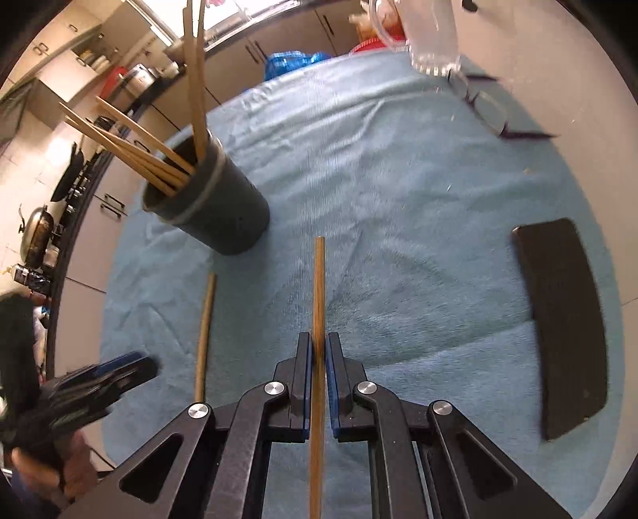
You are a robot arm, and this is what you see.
How much distance separates the camera from point (239, 235) in cm? -> 21.0
Which is the closer of the two, point (260, 453) or point (175, 88)? -> point (260, 453)
Give me the range from the camera to point (274, 177). Give it in cm. -> 25.0
How far is point (342, 66) from me, looking through this camera in cm? -> 30.1
What is the distance between the camera and point (339, 331) in cm? -> 17.2
What's the distance between point (339, 331) and point (342, 66) in cm? -> 41.8
the depth at point (520, 319) in cm? -> 12.4
